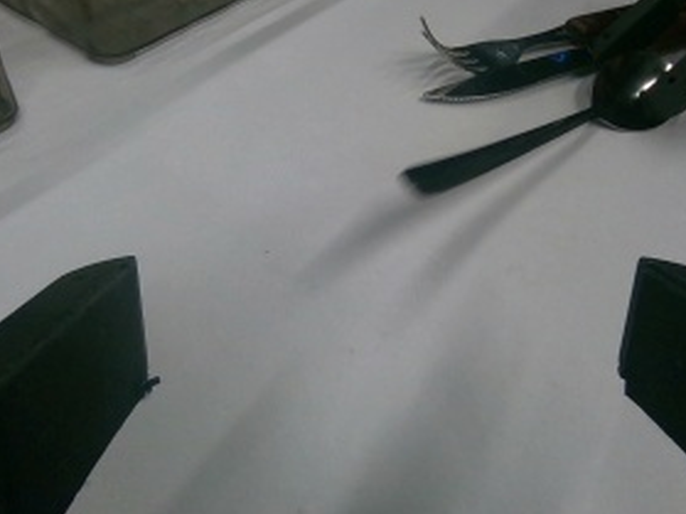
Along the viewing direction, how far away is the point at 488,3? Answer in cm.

Approximately 29 centimetres.

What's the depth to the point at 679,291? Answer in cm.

Roughly 8 centimetres.

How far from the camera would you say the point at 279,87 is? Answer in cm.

21 centimetres.

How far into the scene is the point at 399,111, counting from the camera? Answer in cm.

About 22 centimetres.

